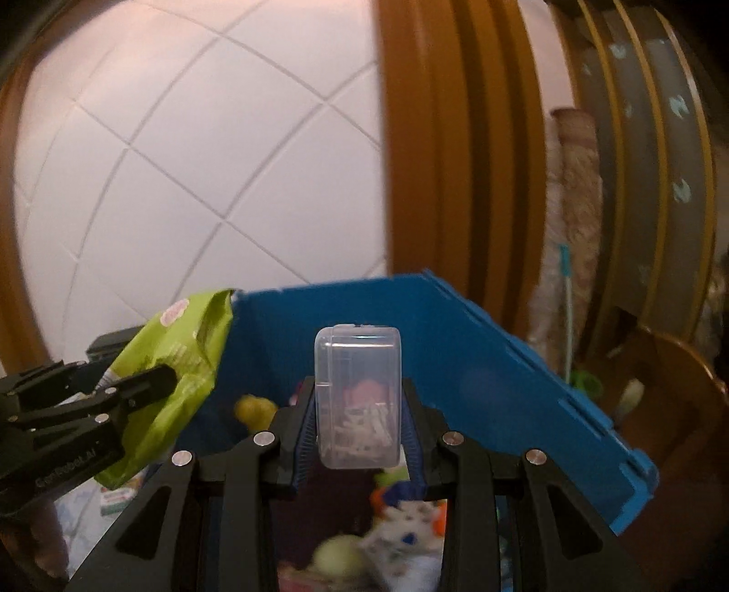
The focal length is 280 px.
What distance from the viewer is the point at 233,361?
394 millimetres

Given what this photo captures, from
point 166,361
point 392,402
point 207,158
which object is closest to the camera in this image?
point 392,402

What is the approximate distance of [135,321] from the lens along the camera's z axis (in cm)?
71.6

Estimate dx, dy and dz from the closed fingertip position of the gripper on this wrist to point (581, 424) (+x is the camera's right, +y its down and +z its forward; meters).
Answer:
(0.210, 0.072, 0.058)

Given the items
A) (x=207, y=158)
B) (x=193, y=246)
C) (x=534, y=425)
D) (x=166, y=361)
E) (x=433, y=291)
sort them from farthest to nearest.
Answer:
(x=193, y=246), (x=207, y=158), (x=433, y=291), (x=534, y=425), (x=166, y=361)

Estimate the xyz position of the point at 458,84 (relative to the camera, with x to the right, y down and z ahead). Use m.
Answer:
(0.247, -0.557, 0.493)

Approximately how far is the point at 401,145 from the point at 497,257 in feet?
1.287

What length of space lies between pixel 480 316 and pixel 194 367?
1.185 feet

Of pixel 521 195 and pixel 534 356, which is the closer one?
pixel 534 356

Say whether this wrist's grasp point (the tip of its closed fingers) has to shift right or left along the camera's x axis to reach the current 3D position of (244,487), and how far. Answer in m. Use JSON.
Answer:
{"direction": "left", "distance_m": 0.028}

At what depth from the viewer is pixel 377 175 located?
0.708m

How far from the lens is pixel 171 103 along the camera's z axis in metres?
0.493

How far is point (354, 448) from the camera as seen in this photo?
0.103m

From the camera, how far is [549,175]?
66.6cm

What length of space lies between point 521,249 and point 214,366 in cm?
82.6

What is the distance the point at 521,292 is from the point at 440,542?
0.759 m

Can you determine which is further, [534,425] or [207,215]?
[207,215]

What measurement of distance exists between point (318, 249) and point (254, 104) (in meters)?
0.457

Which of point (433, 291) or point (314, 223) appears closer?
point (433, 291)

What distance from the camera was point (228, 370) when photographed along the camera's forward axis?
0.365 meters

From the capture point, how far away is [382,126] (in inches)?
25.66

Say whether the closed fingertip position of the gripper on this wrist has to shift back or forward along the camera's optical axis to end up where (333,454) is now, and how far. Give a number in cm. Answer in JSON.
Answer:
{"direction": "back", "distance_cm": 2.7}

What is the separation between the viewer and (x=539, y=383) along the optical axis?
256 mm

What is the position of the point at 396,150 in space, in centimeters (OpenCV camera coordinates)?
(9.0, -37.8, 58.7)

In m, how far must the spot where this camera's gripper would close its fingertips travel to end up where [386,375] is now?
0.029

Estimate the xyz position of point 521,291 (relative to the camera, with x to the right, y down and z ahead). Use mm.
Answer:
(505, -60, 767)

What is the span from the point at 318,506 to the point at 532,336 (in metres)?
0.895
